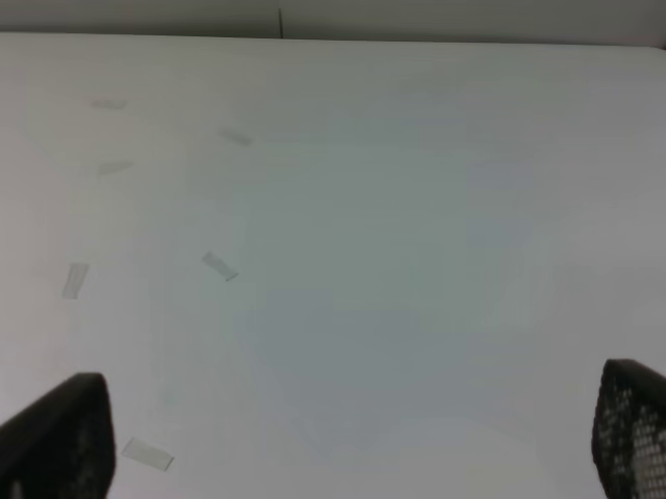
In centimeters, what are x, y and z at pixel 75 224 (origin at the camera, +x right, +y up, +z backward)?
(-20.5, 2.1, -50.3)

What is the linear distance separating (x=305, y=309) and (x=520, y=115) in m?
0.295

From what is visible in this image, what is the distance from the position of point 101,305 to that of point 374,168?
0.812 feet

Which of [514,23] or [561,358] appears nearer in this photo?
[561,358]

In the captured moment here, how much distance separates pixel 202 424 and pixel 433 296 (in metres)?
0.184

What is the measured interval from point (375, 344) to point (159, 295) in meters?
0.160

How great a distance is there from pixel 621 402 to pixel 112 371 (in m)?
0.378

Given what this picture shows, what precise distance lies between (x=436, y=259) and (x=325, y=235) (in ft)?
0.292

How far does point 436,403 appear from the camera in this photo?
40.8 centimetres

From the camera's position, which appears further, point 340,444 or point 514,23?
point 514,23

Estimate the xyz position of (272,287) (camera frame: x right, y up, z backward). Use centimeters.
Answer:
(-4.7, -2.8, -46.7)

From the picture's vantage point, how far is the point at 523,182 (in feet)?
1.776

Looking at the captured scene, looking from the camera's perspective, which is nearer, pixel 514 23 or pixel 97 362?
pixel 97 362

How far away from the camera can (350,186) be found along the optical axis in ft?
1.757

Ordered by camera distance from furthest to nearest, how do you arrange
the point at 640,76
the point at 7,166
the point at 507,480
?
the point at 640,76 → the point at 7,166 → the point at 507,480

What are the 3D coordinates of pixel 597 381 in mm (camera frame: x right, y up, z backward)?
(172, -86, -420)

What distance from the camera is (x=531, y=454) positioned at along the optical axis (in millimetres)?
387

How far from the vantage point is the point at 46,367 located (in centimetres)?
42.3

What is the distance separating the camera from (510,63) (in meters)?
0.654

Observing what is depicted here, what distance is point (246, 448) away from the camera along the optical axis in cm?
38.9

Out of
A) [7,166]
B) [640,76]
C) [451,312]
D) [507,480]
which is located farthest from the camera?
[640,76]

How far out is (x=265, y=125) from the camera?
0.586m

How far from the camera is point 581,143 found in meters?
0.574
